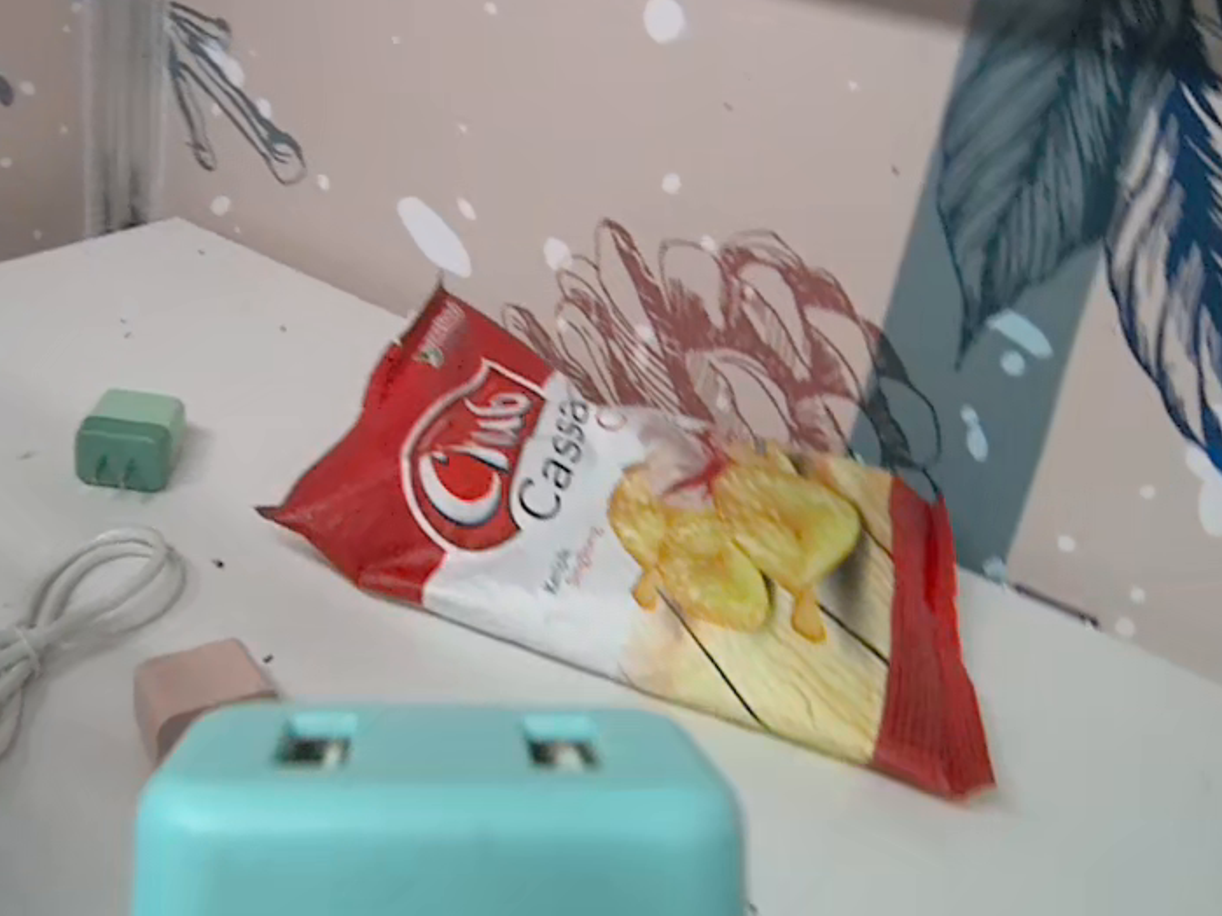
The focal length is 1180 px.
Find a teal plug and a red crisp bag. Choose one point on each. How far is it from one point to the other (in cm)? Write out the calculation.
Teal plug: pixel (133, 434), depth ≈ 53.5 cm
Red crisp bag: pixel (728, 572), depth ≈ 46.5 cm
Offset in the image plane ≈ 25.7 cm
Depth offset = 53.5 − 46.5 = 7.0 cm
Distance = √(offset in the image plane² + depth offset²) = √(25.7² + 7.0²) = 26.6 cm
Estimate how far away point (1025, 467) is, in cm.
57.4
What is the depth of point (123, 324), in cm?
69.4
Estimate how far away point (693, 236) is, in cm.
65.1
